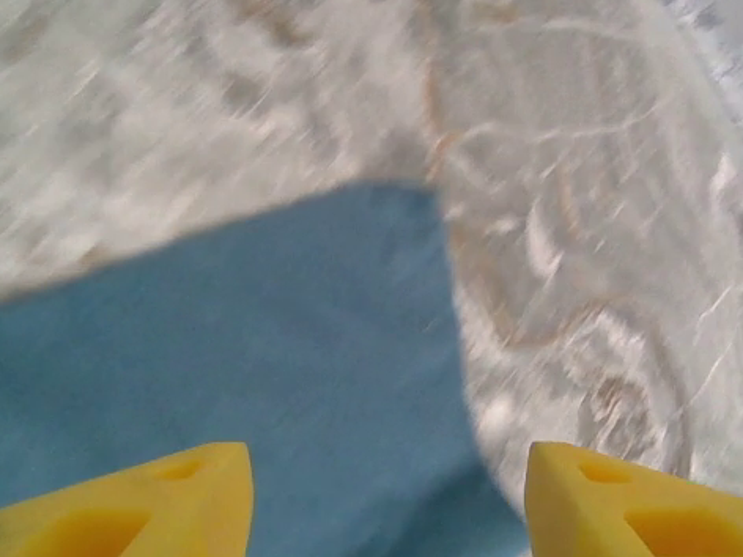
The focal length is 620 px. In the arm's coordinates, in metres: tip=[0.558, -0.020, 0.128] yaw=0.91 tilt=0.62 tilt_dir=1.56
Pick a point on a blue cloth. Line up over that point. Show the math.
Blue cloth: pixel (263, 342)
Going straight down, the gripper lands at: (215, 338)
Offset right in the picture ≈ 0.015 m
Offset up in the picture ≈ -0.003 m
Picture right, in the arm's axes = (cos(yaw), sin(yaw)) = (cos(0.91), sin(0.91)) = (0.614, 0.790)
Picture up, in the arm's axes = (-sin(yaw), cos(yaw)) = (-0.790, 0.614)
Move = offset right × picture right + offset up × picture up = 0.015 × (0.614, 0.790) + (-0.003) × (-0.790, 0.614) = (0.012, 0.010) m
New position = tip + move = (0.558, -0.020) + (0.012, 0.010) = (0.570, -0.010) m
Distance to move = √(0.012² + 0.010²) = 0.016 m
Lined up before the move (within 0.02 m)? 0.016 < 0.02, so yes
